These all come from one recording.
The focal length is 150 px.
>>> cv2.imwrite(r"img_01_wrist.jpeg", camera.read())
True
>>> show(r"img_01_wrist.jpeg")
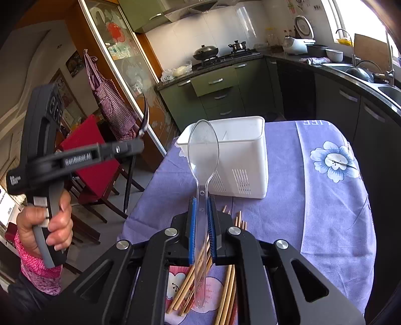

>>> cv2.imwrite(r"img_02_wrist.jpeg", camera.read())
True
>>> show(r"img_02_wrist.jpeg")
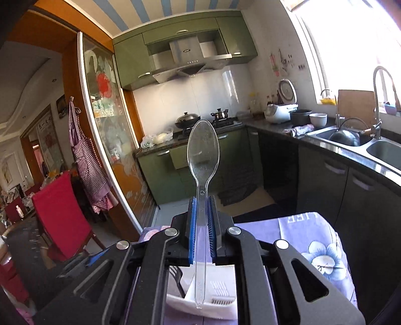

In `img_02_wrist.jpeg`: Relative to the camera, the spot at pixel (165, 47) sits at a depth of 156.4 cm.
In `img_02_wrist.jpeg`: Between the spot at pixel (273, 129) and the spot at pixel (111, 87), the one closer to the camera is the spot at pixel (273, 129).
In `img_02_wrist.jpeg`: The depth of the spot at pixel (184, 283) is 27.7 cm.
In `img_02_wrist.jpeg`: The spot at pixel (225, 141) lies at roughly 163.7 cm from the camera.
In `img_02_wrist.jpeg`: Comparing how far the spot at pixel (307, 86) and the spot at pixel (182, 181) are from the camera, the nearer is the spot at pixel (307, 86).
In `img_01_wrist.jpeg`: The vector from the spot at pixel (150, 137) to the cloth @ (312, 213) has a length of 131.6 cm.
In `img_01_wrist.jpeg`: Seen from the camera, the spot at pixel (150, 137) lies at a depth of 131.8 cm.
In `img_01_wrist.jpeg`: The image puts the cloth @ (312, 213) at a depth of 22.1 cm.
